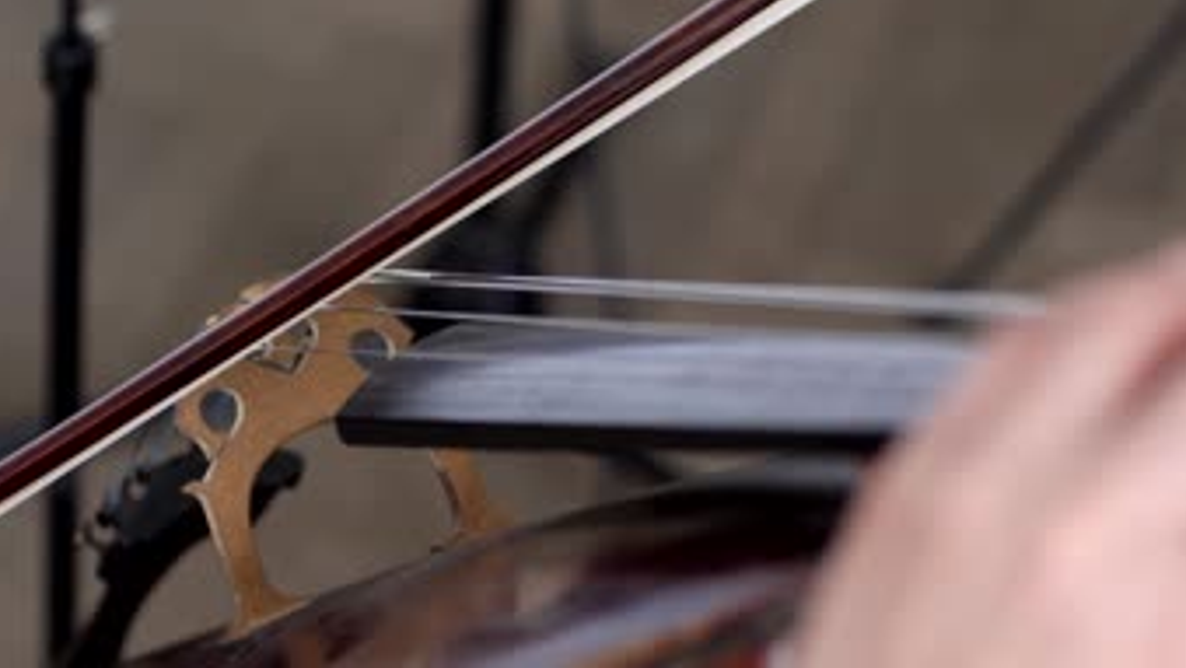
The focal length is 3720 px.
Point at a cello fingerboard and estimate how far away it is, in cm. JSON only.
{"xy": [652, 393], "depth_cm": 100.5}
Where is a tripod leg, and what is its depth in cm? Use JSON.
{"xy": [1131, 82], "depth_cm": 228.9}
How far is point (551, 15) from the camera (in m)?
2.407
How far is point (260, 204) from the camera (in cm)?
219.6
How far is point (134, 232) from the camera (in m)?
2.167
